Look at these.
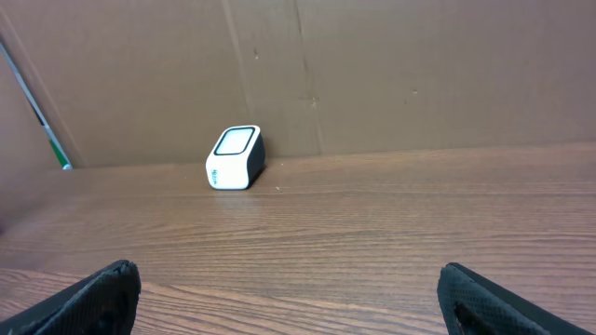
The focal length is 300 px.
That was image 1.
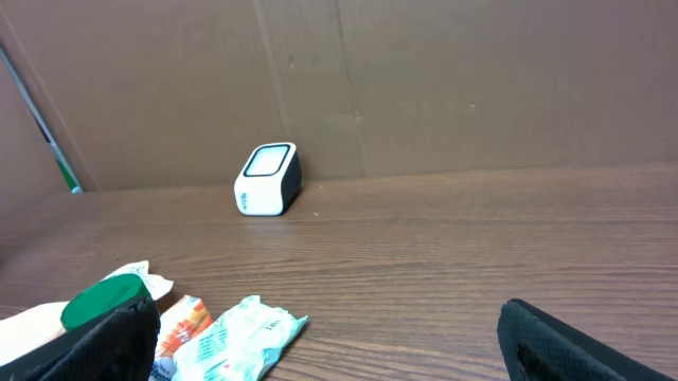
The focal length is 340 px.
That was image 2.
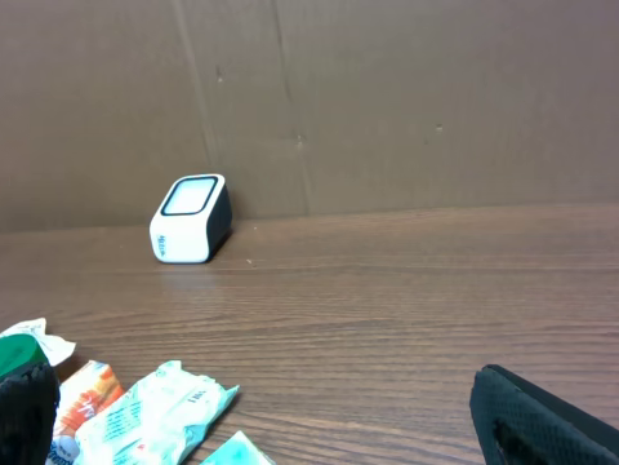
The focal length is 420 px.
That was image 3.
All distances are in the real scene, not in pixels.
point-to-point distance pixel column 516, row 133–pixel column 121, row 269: 56.4 cm
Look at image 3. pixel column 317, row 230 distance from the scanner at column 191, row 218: 18.0 cm
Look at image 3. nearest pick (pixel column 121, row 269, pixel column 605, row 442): Pixel column 605, row 442
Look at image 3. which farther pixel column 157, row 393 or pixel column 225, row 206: Pixel column 225, row 206
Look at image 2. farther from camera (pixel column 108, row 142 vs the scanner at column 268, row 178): Pixel column 108, row 142
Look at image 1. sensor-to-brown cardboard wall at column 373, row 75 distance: 56.4 cm
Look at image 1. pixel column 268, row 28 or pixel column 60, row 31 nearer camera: Pixel column 268, row 28
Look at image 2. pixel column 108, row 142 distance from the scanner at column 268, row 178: 55.3 cm
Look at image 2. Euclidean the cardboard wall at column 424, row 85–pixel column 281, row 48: 25.8 cm
